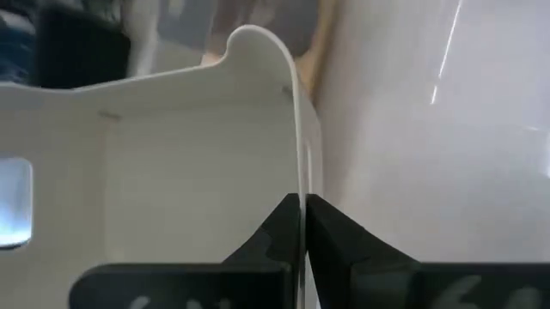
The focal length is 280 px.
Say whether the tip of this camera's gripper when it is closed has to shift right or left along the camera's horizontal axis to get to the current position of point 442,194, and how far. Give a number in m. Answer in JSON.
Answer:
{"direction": "right", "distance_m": 0.153}

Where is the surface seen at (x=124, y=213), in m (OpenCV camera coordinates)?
(-0.121, 0.044, 0.218)

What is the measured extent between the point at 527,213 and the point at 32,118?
39.9cm

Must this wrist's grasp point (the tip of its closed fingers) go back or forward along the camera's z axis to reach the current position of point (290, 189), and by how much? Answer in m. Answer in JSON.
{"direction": "forward", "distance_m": 0.067}

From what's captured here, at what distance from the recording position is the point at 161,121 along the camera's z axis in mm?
208

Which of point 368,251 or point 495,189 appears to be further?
point 495,189

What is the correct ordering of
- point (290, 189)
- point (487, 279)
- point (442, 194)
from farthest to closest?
point (442, 194) > point (290, 189) > point (487, 279)

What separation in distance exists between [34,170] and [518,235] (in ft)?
1.288

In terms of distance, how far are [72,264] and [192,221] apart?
104mm

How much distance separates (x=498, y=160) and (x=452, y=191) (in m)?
0.047

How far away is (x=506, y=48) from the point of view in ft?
0.812

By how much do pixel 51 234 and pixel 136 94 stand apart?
12.4 centimetres

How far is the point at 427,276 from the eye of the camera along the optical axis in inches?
1.37

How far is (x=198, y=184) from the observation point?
0.646ft

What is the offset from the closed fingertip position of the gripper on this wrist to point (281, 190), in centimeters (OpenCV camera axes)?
(-0.8, 0.2, 6.9)

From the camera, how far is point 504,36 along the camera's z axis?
24.9 centimetres

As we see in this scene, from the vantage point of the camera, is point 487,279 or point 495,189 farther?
point 495,189

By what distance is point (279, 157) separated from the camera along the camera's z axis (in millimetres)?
179

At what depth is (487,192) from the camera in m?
0.252

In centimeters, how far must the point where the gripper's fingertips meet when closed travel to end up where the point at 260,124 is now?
8.7

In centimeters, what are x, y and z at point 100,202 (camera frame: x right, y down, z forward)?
(-14.3, 3.6, 22.4)

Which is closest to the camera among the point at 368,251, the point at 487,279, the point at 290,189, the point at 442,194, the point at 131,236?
the point at 487,279

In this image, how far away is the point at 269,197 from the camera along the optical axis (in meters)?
0.181

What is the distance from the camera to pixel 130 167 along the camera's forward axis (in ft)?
0.713

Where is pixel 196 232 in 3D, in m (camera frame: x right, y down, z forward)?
(-0.057, 0.053, 0.197)

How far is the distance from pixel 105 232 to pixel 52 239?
0.110 feet

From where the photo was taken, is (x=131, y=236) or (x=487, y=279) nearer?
(x=487, y=279)
